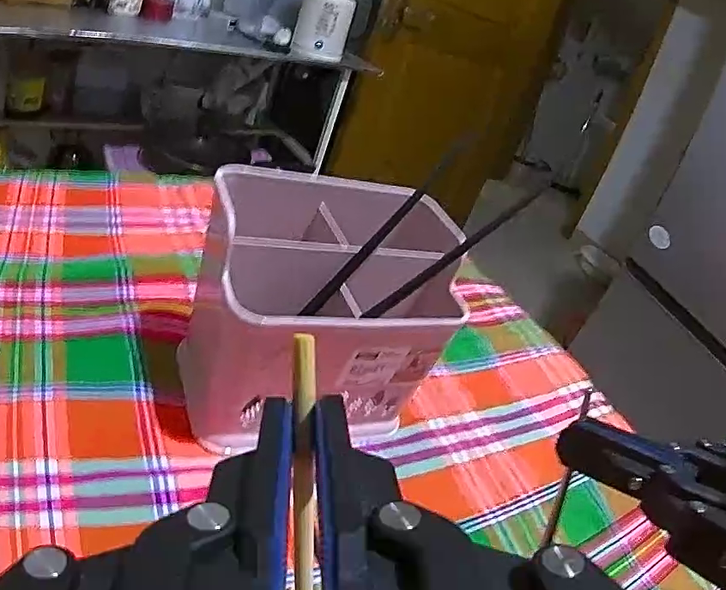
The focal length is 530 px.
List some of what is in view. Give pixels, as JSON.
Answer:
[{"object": "bamboo chopstick", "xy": [302, 509]}]

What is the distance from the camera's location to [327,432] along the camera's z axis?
0.343ft

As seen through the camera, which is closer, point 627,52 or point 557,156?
point 627,52

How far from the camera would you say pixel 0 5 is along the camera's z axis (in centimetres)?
96.8

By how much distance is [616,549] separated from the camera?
0.333 metres

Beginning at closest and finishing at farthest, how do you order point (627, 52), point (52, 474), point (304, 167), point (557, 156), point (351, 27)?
point (52, 474) < point (351, 27) < point (304, 167) < point (627, 52) < point (557, 156)

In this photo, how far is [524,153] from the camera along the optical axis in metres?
3.619

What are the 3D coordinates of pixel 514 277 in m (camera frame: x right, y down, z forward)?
(0.698, -0.076, 2.362)

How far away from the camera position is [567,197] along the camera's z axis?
3868mm

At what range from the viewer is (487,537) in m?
0.315

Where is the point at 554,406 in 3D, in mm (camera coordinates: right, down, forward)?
(174, 99, 446)

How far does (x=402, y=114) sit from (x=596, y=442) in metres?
1.630

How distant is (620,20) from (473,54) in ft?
7.406

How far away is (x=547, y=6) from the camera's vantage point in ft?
5.695

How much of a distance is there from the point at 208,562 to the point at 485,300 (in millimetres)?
501

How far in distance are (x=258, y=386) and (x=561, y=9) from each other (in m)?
3.462

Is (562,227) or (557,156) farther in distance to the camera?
(557,156)

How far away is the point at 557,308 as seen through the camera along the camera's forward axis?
227.2 cm
